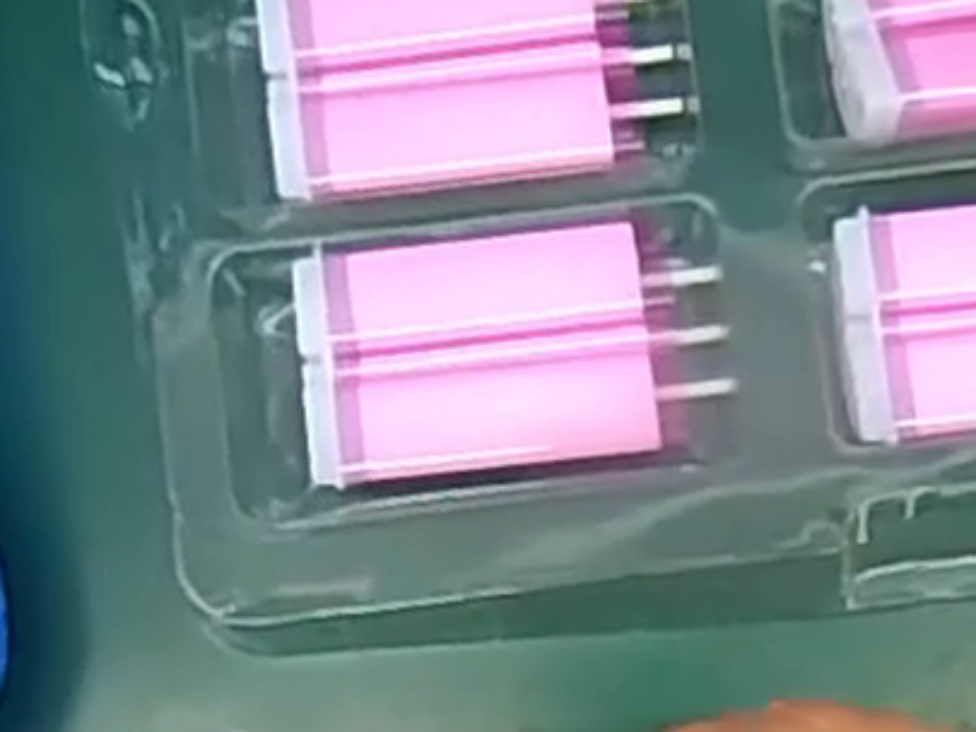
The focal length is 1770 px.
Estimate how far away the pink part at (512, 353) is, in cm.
29.5
